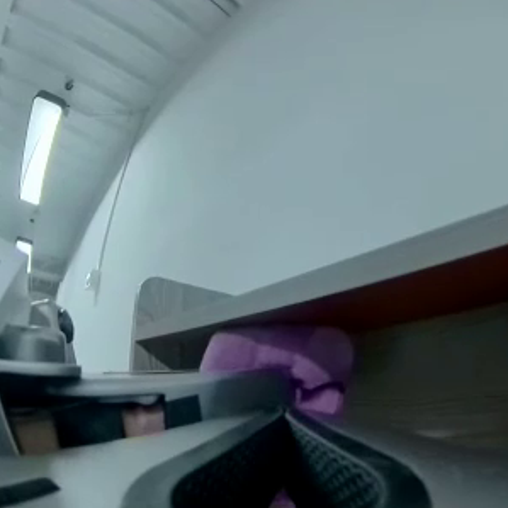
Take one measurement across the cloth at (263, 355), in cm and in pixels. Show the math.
True size ≈ 8.2 cm
Edge pixels: (209, 341), (349, 378)
Apparent size = √((349 − 209)² + (378 − 341)²) = 145 px
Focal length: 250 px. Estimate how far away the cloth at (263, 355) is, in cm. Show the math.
Depth = focal length × true size ÷ apparent size = 250 × 8.2 ÷ 145 = 14.1 cm
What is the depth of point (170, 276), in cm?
49.7
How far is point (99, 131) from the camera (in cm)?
148.1
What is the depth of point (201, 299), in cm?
27.3
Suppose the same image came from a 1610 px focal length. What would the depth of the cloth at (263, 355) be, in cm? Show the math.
Depth = focal length × true size ÷ apparent size = 1610 × 8.2 ÷ 145 = 91.0 cm
